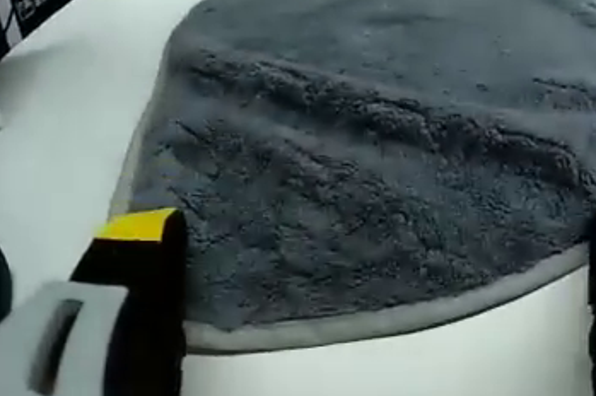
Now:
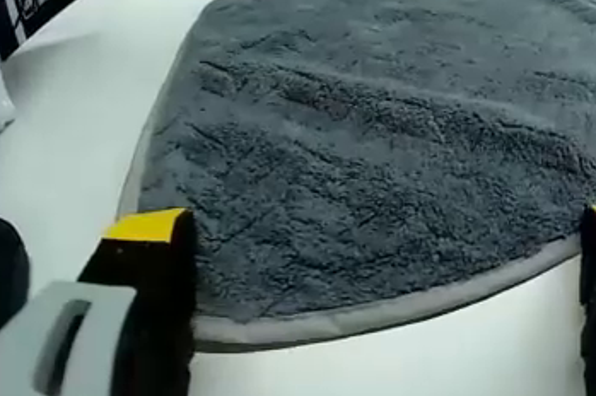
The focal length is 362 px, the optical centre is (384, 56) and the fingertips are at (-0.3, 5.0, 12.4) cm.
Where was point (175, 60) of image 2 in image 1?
[163, 62]
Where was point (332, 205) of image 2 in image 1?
[321, 211]
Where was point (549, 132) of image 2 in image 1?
[548, 141]
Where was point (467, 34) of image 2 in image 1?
[462, 38]
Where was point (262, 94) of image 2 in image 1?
[250, 97]
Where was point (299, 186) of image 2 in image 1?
[288, 190]
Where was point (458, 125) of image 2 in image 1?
[452, 132]
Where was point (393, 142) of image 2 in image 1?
[384, 149]
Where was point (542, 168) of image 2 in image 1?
[539, 180]
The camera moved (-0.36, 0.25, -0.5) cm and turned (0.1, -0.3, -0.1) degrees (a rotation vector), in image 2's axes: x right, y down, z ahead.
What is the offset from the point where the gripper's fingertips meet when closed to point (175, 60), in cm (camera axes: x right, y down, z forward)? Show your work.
Same point in image 1: (163, 62)
Lens distortion: too large to triangulate
Depth ≈ 21.7 cm
Right of the camera ≈ -14.3 cm
Down from the camera ≈ 0.3 cm
From the fingertips = (right, down, depth) - fingertips = (-14.3, 0.3, 21.7) - (-0.3, 5.0, 12.4) = (-14.0, -4.7, 9.3) cm
Would closing now pinch that exact spot? no
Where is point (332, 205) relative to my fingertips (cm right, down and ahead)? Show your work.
Same point in image 1: (321, 211)
Lens distortion: too large to triangulate
Depth ≈ 12.5 cm
Right of the camera ≈ -1.9 cm
Down from the camera ≈ 5.5 cm
From the fingertips = (right, down, depth) - fingertips = (-1.9, 5.5, 12.5) - (-0.3, 5.0, 12.4) = (-1.6, 0.5, 0.1) cm
Would closing now pinch that exact spot? yes
